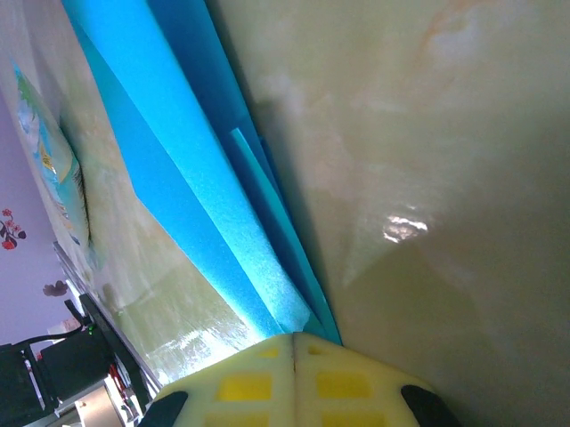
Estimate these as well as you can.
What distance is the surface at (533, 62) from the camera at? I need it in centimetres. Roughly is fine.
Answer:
It's roughly 4 centimetres from the lens.
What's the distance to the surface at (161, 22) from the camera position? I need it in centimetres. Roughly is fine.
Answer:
The camera is 8 centimetres from the surface at (161, 22).
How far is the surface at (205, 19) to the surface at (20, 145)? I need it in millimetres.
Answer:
They're about 643 millimetres apart.
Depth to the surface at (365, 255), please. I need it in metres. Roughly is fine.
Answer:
Close to 0.07 metres.
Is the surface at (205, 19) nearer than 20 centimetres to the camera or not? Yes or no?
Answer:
Yes
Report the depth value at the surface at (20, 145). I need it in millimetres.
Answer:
Approximately 559 millimetres.
